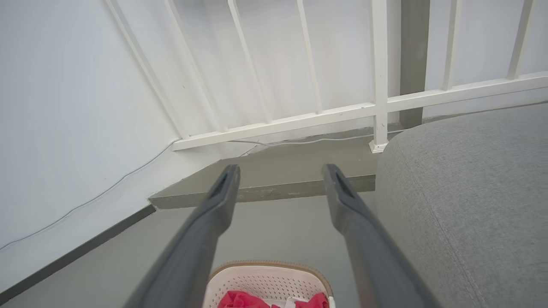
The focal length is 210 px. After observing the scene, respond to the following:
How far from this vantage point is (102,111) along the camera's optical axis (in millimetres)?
760

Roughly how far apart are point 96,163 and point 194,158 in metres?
0.377

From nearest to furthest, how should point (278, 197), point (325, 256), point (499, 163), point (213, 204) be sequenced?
1. point (213, 204)
2. point (499, 163)
3. point (325, 256)
4. point (278, 197)

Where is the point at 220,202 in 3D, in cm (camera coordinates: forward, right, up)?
(8.5, -2.2, -2.0)

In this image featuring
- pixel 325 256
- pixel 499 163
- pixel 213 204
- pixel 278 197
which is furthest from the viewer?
pixel 278 197

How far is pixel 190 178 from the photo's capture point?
3.311 ft

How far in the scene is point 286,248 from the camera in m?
0.629

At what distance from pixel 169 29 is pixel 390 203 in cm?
94.0

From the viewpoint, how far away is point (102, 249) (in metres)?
0.847

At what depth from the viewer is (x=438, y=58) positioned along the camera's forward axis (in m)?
0.770

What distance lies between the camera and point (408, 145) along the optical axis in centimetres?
38.4

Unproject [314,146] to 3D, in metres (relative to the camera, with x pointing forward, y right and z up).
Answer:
(0.945, 0.183, 0.027)

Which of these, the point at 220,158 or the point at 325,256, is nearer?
the point at 325,256

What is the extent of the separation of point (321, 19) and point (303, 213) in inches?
29.43

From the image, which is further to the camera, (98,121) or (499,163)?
(98,121)

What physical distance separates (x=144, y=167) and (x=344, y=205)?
101.4 centimetres

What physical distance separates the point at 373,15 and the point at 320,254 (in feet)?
2.269

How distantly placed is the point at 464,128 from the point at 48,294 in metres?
1.343

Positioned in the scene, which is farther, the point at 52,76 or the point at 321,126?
the point at 321,126

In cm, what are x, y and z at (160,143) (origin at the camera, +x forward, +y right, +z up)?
(91.1, -49.9, 4.1)

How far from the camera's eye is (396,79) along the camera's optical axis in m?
0.888

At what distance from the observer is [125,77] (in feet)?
2.525

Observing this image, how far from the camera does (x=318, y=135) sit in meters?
1.037
